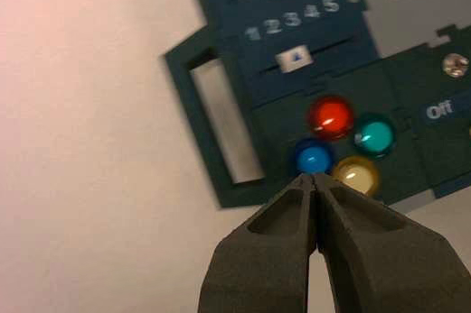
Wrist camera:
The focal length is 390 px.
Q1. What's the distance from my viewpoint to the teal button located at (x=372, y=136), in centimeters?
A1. 27.1

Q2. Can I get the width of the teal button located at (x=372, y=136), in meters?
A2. 0.028

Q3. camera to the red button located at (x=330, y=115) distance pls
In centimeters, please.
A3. 26.9

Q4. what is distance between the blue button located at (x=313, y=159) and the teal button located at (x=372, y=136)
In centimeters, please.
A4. 4.4

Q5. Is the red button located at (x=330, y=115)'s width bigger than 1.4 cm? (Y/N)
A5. Y

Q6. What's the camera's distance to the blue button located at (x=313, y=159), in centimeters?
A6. 26.8

